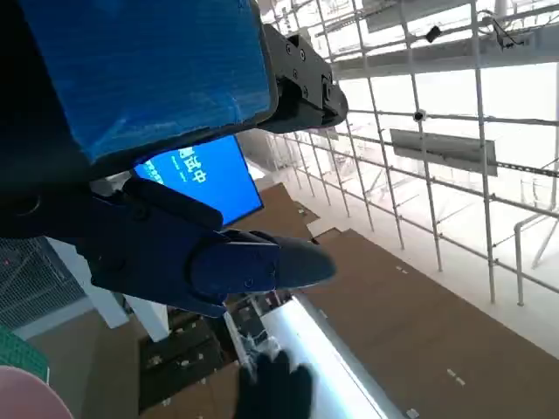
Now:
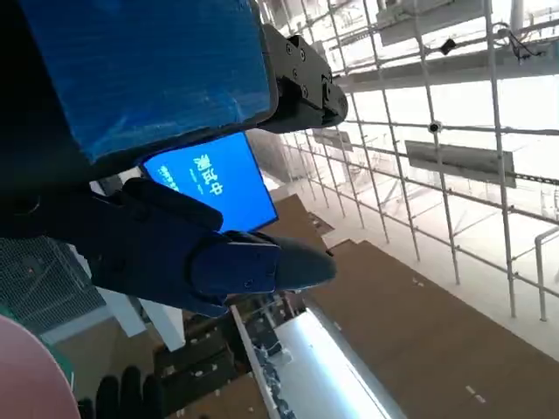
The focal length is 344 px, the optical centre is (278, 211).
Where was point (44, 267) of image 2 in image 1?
[21, 259]
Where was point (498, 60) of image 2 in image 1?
[482, 49]
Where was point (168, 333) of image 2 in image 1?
[152, 323]
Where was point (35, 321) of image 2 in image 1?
[12, 315]
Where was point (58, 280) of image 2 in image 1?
[35, 272]
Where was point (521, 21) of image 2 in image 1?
[505, 9]
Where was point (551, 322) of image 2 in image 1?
[528, 307]
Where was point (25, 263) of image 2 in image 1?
[2, 255]
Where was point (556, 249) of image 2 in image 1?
[534, 235]
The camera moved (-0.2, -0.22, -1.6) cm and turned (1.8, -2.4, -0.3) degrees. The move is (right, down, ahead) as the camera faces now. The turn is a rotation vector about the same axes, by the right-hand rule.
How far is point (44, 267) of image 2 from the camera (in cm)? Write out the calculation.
Match in image 1: (21, 259)
Lens distortion: small
Corrected for the turn = (21, 259) rotated by (-1.8, 2.4, 0.3) degrees = (41, 267)
Disparity in x = 41 − 44 = -3 px, too small to triangulate
Depth ≈ 119.3 cm
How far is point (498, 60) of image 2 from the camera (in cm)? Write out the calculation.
Match in image 1: (482, 49)
Lens distortion: small
Corrected for the turn = (482, 49) rotated by (-1.8, 2.4, 0.3) degrees = (500, 59)
Disparity in x = 500 − 498 = 2 px, too small to triangulate
Depth ≈ 220.5 cm
